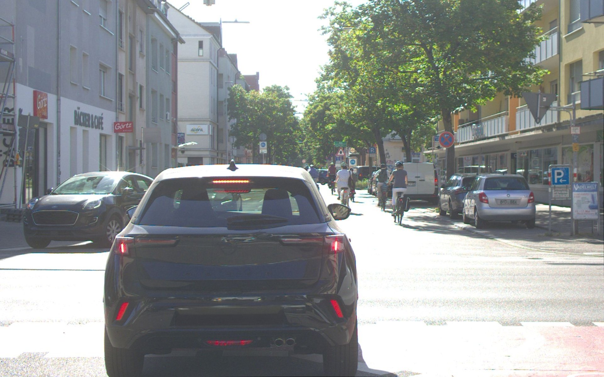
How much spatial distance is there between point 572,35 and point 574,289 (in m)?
31.3

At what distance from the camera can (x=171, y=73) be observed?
62.1 metres

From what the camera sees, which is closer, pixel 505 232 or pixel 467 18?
pixel 505 232

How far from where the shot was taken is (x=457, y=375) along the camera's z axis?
8056mm

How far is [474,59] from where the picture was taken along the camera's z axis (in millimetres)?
36608

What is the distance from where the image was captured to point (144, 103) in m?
52.9

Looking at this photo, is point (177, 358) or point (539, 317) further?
point (539, 317)

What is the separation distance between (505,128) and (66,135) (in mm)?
29002

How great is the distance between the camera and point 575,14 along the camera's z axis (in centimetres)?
4261

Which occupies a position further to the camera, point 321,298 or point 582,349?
point 582,349

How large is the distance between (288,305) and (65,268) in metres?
9.63

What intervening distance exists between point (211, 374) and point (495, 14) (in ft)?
99.6

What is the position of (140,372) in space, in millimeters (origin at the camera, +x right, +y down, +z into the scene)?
(-1086, 1271, 7344)

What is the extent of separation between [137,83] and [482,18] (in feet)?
64.6

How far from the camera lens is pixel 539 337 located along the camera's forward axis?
984cm

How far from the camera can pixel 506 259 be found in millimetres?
18583

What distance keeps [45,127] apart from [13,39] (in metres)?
2.88

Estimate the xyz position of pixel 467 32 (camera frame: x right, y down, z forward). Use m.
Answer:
(5.61, -5.06, 36.04)

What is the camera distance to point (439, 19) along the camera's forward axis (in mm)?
37102

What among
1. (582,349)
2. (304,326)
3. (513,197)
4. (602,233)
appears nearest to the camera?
(304,326)

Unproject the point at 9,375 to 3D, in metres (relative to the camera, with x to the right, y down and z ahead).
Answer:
(-2.19, 1.44, 8.16)

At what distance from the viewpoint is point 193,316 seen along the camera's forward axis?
6733 mm

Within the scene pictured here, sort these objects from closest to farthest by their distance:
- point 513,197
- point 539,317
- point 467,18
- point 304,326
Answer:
point 304,326, point 539,317, point 513,197, point 467,18
